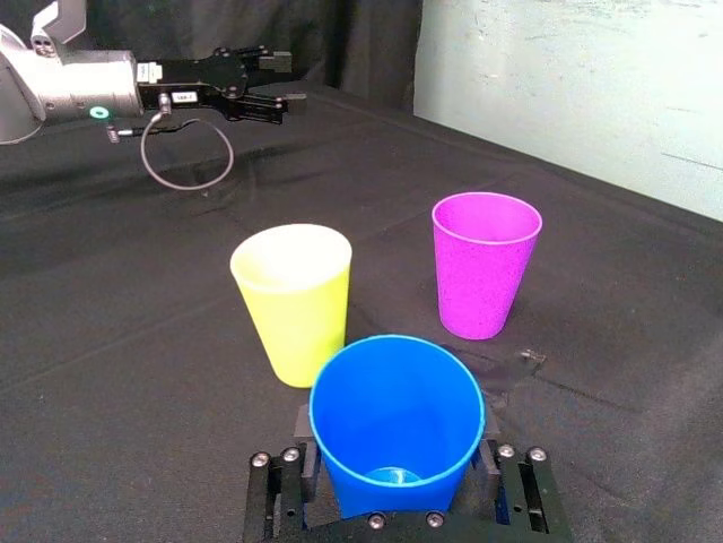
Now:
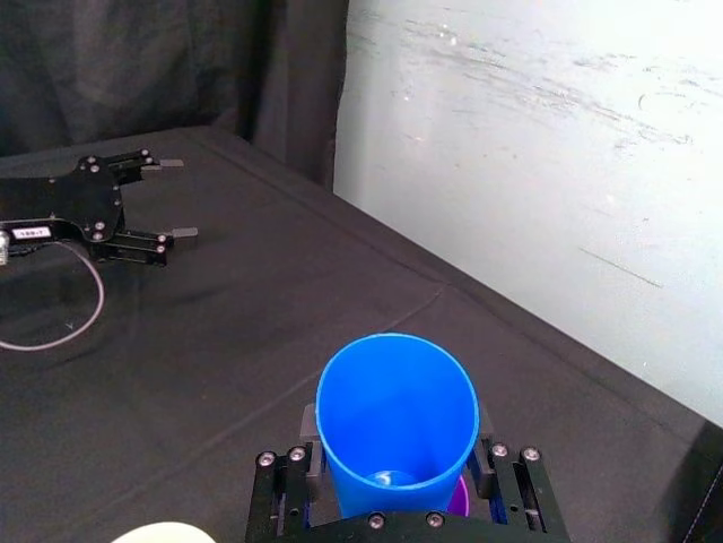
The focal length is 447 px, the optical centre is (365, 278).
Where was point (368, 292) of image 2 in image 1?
[449, 172]
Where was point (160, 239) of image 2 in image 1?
[278, 100]
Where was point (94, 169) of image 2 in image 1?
[225, 55]
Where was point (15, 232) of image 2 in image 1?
[173, 95]
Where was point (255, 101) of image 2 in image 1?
[341, 55]
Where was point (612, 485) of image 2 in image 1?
[685, 287]
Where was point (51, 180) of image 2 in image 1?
[195, 61]
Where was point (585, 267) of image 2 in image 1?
[670, 173]
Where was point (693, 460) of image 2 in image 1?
out of view
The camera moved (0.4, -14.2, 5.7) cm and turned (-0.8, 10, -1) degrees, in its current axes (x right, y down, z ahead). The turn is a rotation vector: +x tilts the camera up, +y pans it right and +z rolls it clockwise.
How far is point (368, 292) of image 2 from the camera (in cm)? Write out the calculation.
Same point in image 1: (449, 172)
Lens distortion: small
Without the rotation = (449, 172) rotated by (0.8, -10, 1) degrees = (372, 168)
Disparity in y = 168 - 292 = -124 px
Pixels from centre = 168 - 278 = -110 px
Depth = (focal length · move down - pixels from centre · move ahead) / disparity = (447 · (-14.2) - (-110) · 5.7) / (-124) = (-6347.4 - (-627)) / (-124) = -5720.4 / (-124) = 46.1 cm
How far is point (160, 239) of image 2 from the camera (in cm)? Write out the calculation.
Same point in image 1: (278, 100)
Lens distortion: small
Without the rotation = (278, 100) rotated by (0.8, -10, 1) degrees = (196, 81)
Disparity in y = 81 - 239 = -158 px
Pixels from centre = 81 - 278 = -197 px
Depth = (focal length · move down - pixels from centre · move ahead) / disparity = (447 · (-14.2) - (-197) · 5.7) / (-158) = (-6347.4 - (-1122.9)) / (-158) = -5224.5 / (-158) = 33.1 cm
